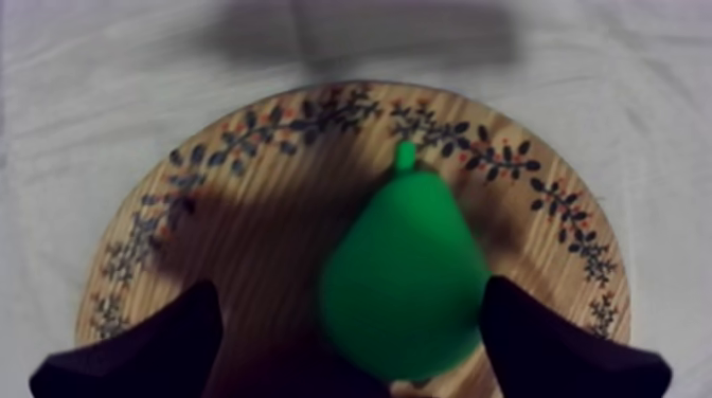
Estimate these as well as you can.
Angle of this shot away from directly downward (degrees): 7
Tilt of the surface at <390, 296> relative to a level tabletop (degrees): 20
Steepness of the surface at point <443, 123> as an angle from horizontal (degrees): 4
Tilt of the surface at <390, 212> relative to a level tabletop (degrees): 47
